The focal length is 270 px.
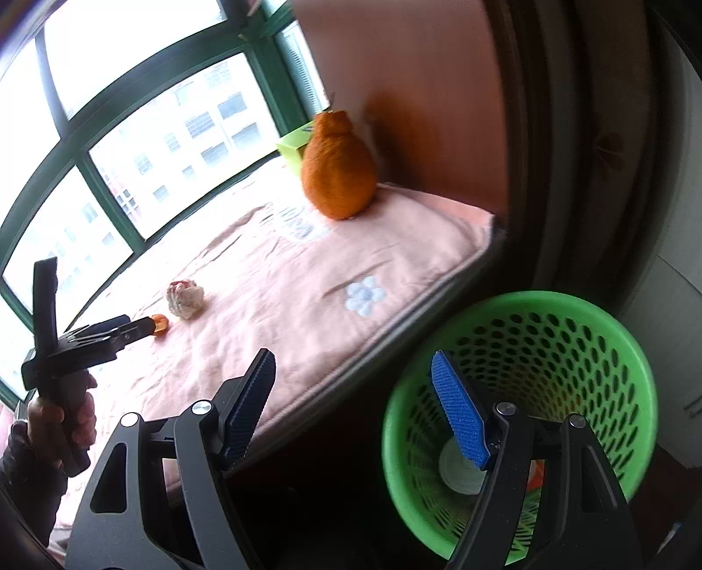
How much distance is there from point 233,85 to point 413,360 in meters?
0.885

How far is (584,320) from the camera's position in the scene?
210 mm

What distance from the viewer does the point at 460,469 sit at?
26.9cm

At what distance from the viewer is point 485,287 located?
279 mm

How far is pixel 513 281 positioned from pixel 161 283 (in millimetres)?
619

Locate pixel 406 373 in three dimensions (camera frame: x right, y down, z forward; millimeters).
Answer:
(49, 83, 237)

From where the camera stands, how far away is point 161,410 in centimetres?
23.2

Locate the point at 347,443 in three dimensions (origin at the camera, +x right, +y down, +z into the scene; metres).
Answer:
(-0.007, 0.182, 0.271)

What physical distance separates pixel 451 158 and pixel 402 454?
0.295 meters

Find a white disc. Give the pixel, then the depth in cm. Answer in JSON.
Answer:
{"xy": [456, 469], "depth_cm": 26.9}

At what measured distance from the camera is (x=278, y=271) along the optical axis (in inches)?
13.02

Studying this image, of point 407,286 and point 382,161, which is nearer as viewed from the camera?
point 407,286

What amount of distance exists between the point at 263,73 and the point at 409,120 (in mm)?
648

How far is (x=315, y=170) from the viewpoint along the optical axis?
314 millimetres

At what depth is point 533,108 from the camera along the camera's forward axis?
0.163m

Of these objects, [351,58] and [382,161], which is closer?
[351,58]

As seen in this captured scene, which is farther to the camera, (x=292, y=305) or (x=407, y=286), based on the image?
(x=292, y=305)

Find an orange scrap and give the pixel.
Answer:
(536,475)

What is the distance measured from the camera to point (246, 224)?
0.476 m
